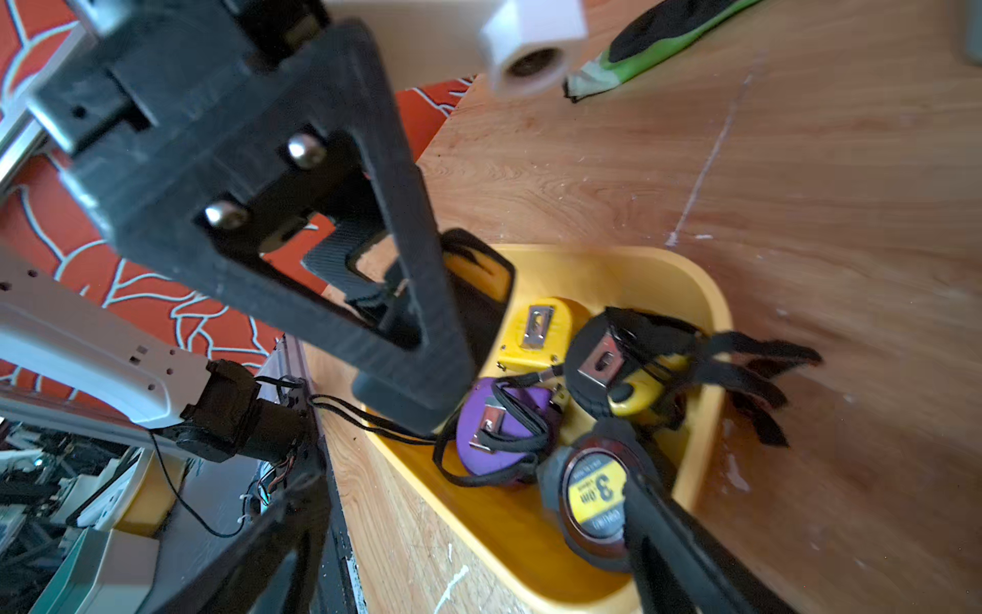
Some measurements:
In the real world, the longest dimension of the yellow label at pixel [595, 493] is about 31 mm.
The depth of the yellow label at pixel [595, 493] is 157 mm.
